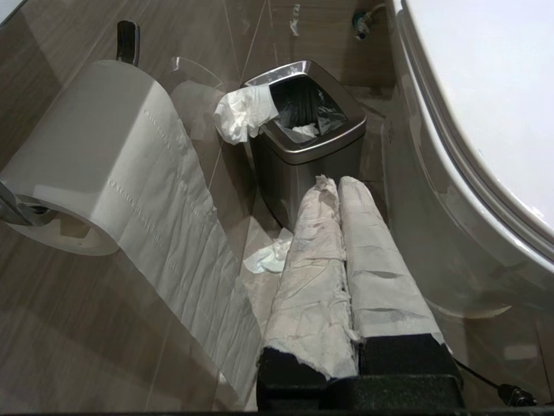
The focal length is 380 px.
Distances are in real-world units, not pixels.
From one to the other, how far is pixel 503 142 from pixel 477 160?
0.122 feet

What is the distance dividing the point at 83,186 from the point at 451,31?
0.503 m

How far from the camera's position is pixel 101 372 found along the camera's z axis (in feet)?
1.185

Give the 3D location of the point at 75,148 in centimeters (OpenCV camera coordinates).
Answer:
(-10.1, -3.0, 19.7)

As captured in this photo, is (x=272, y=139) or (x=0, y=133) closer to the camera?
(x=0, y=133)

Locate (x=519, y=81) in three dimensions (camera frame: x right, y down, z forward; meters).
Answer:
(0.292, -0.152, 0.432)

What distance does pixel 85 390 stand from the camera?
34.1 cm

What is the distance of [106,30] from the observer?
0.345m

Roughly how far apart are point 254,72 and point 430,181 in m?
0.590

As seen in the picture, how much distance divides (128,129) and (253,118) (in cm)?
47.9

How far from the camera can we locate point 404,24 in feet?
1.809

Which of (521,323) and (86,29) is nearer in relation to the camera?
(86,29)

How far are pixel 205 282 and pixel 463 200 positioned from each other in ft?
0.964

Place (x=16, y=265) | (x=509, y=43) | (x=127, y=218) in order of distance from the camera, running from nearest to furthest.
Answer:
1. (x=127, y=218)
2. (x=16, y=265)
3. (x=509, y=43)

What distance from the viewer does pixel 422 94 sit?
49.3cm

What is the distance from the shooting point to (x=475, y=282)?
578 millimetres

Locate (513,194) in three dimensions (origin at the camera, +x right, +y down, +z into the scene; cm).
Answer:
(23.6, -1.3, 35.7)

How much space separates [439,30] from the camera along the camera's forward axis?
0.495 metres

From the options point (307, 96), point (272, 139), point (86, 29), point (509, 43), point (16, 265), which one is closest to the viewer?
point (16, 265)

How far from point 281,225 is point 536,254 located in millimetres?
628

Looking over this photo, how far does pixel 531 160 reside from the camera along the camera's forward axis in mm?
374

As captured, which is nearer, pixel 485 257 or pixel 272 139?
pixel 485 257

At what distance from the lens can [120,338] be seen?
0.389 m
